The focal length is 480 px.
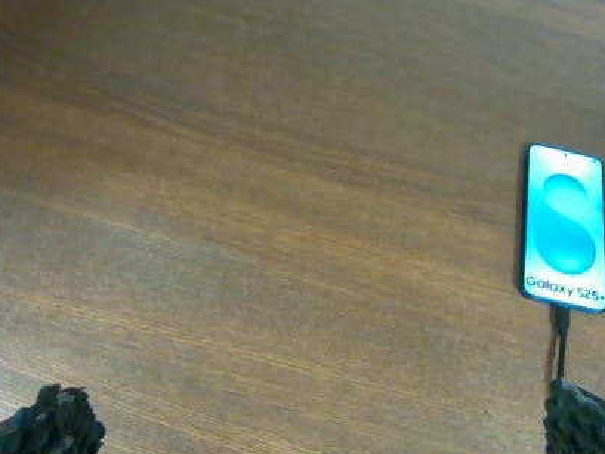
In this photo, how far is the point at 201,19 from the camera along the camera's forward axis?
19.66 inches

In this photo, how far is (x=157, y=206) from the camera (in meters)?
0.409

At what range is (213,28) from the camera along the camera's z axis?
495 millimetres

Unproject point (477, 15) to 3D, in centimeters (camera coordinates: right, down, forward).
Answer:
(19.4, -23.5, 53.1)

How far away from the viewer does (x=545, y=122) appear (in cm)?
47.5

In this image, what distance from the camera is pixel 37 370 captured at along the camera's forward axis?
34.9cm

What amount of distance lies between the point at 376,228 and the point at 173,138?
19.7 centimetres

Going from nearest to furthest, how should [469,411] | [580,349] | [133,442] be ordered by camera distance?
[133,442] → [469,411] → [580,349]

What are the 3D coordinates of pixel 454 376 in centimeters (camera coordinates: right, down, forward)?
(11.9, 11.7, 36.5)

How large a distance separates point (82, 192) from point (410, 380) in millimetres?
308

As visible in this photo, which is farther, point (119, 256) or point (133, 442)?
point (119, 256)

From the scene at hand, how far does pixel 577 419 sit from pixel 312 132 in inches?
15.34

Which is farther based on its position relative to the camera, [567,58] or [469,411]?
[567,58]

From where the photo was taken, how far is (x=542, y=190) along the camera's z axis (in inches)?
16.99

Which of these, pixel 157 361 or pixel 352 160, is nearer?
pixel 157 361

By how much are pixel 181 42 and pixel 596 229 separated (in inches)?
16.98

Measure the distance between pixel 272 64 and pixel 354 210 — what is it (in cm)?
17.5

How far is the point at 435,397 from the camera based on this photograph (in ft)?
1.173

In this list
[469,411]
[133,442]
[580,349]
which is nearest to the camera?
[133,442]

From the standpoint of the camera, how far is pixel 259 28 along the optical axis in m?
0.499

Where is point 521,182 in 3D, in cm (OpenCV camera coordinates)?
(20.6, -4.2, 44.3)

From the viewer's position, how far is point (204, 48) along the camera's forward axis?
48.4cm

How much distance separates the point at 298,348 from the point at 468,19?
405 millimetres
